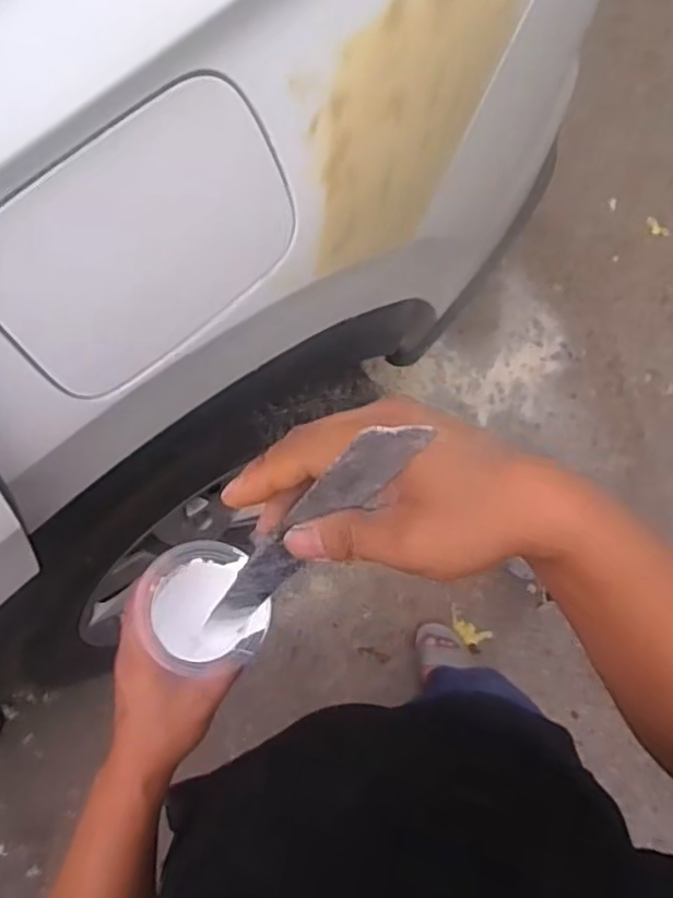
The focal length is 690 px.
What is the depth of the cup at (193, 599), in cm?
49.9
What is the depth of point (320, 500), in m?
0.364
